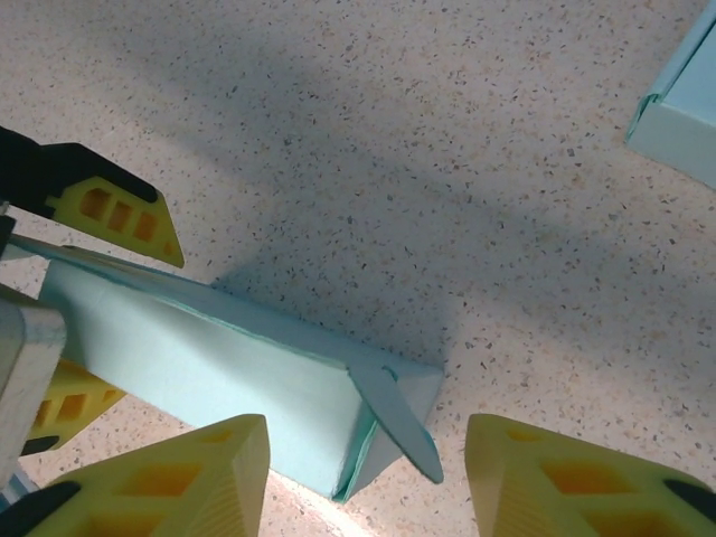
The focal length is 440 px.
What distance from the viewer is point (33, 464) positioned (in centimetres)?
29.1

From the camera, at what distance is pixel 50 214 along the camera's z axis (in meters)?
0.137

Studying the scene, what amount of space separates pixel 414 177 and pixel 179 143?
0.174 meters

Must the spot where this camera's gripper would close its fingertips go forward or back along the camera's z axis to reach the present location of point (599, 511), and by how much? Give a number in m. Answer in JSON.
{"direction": "back", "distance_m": 0.035}

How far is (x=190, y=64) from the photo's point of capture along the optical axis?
324 millimetres

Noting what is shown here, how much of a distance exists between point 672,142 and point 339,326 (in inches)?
7.20

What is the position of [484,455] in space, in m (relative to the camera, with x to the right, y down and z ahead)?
(0.023, 0.034, 0.080)

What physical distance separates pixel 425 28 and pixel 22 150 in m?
0.230

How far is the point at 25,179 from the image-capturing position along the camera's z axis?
12.9 cm

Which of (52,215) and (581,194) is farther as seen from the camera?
(581,194)

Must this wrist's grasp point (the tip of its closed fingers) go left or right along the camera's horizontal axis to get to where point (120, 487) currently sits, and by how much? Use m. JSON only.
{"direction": "left", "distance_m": 0.037}

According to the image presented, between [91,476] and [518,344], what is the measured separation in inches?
7.55

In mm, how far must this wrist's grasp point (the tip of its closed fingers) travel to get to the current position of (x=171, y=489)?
39

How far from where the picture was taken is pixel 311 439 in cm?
12.5

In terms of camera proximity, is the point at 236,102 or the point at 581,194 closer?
the point at 581,194

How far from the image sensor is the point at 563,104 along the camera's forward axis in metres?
0.233

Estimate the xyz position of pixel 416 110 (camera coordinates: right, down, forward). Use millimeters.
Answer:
(34, -97, 259)

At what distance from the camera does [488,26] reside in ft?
0.840

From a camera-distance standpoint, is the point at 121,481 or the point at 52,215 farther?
the point at 52,215

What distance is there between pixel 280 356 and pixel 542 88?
0.681 ft

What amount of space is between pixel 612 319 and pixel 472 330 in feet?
0.213

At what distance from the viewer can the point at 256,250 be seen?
10.73 inches

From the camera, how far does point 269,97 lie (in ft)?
0.967

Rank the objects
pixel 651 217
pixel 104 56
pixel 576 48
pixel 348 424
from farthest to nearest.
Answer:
pixel 104 56, pixel 576 48, pixel 651 217, pixel 348 424

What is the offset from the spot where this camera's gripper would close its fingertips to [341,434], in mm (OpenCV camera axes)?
(-6, 10, 29)

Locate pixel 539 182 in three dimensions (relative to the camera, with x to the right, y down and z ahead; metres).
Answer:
(0.094, -0.047, 0.229)

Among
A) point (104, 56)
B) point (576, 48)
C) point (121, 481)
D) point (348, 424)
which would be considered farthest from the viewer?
point (104, 56)
